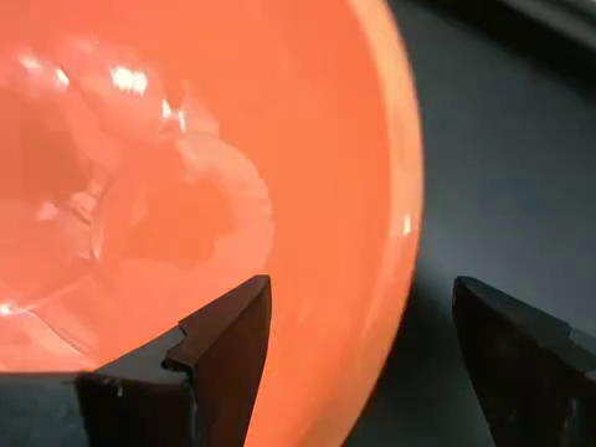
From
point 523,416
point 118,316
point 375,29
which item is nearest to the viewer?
point 523,416

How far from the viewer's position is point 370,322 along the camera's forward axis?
0.091m

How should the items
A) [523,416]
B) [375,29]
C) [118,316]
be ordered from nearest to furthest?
[523,416]
[375,29]
[118,316]

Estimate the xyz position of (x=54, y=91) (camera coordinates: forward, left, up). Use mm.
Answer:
(189, 111, 60)

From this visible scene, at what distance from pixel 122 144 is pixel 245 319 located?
0.441 feet

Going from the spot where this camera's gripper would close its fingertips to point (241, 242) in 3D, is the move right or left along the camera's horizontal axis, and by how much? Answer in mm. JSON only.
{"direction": "left", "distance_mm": 39}

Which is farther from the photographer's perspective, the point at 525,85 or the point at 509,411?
the point at 525,85

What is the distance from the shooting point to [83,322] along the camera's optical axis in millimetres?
172

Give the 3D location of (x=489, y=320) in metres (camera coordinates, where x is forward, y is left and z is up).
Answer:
(0.081, -0.040, -0.020)

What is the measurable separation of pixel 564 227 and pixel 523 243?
0.76 inches

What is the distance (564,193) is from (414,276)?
7.8cm

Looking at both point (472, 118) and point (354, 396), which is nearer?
point (354, 396)

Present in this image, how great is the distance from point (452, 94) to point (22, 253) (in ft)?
0.699

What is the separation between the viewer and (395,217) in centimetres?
9.5

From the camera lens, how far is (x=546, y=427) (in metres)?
0.065

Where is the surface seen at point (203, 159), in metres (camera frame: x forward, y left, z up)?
(0.177, 0.041, 0.028)

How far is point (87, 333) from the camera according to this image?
17.0 cm

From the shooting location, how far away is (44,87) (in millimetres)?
189

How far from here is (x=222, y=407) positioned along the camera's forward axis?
70mm

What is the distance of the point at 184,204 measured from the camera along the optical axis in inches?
6.90

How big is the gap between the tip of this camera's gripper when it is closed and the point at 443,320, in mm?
87

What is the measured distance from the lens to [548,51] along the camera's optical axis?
0.193m

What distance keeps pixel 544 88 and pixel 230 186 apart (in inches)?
6.20

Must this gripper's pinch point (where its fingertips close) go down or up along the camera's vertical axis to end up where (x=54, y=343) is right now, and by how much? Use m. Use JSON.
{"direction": "down", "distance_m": 0.030}

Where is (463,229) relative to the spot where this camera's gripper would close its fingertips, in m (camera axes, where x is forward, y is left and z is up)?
(0.075, -0.061, 0.016)

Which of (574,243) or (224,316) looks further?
(574,243)

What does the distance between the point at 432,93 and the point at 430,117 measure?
0.013 m
